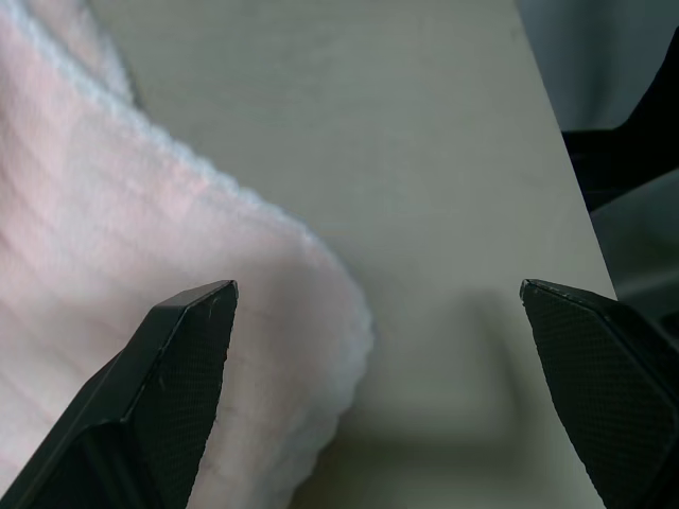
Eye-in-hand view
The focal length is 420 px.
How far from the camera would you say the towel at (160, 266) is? 12.1 cm
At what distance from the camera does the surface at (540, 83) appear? 16.5 cm
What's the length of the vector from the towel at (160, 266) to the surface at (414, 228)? 7.7 cm
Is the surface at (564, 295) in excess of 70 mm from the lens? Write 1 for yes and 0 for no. 1
